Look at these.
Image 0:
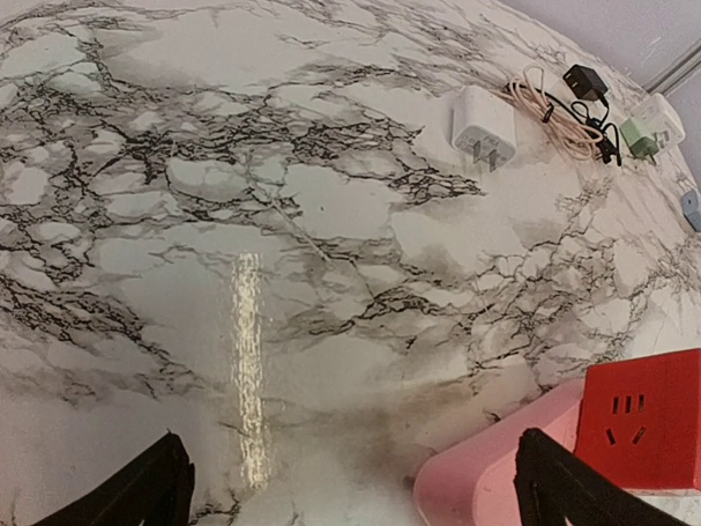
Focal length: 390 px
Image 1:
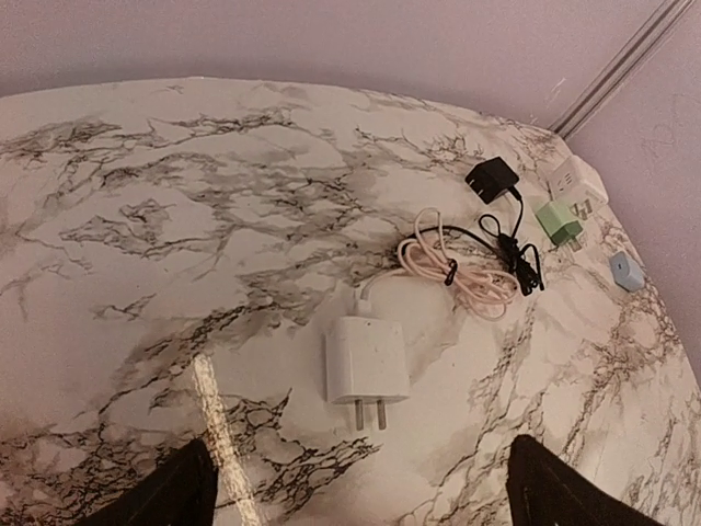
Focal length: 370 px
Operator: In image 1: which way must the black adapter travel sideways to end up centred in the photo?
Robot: left
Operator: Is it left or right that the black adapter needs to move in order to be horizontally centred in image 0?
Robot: left
